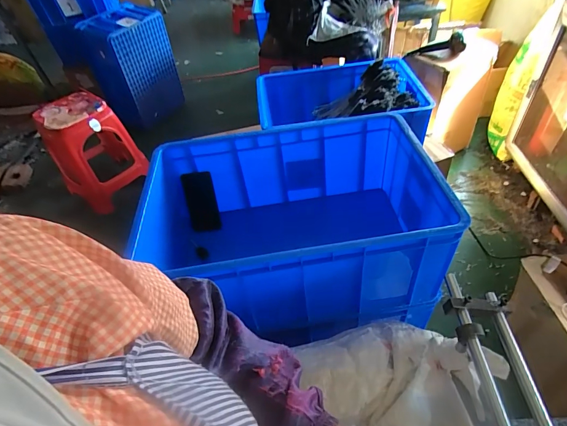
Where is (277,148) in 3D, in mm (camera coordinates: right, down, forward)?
(-13, -170, 918)

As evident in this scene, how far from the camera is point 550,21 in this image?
1.36 meters

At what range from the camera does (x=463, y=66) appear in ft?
4.83

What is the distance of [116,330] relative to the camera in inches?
8.39

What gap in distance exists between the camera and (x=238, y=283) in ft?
2.06

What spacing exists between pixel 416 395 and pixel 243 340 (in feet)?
0.92

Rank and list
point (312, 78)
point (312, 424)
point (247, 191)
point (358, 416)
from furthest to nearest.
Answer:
point (312, 78)
point (247, 191)
point (358, 416)
point (312, 424)

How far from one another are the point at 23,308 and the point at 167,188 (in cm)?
78.5

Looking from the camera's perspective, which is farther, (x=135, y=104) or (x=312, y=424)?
(x=135, y=104)

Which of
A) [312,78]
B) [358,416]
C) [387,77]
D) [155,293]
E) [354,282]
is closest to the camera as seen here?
[155,293]

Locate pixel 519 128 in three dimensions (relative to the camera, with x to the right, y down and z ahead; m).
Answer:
(1.060, -0.379, 1.504)

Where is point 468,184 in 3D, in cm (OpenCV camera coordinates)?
(94.2, -14.3, 171.6)

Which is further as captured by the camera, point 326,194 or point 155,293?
point 326,194

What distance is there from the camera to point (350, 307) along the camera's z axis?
725 millimetres

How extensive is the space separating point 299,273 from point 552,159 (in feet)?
5.84

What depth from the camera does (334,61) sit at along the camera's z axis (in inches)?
69.67

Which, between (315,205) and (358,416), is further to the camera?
(315,205)

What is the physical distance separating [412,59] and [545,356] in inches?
50.45

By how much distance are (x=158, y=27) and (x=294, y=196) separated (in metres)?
1.86

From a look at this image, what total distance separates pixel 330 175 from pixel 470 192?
41.60 inches

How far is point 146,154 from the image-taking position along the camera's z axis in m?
2.14

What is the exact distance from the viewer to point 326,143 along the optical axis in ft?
2.98

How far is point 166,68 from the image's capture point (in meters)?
2.49
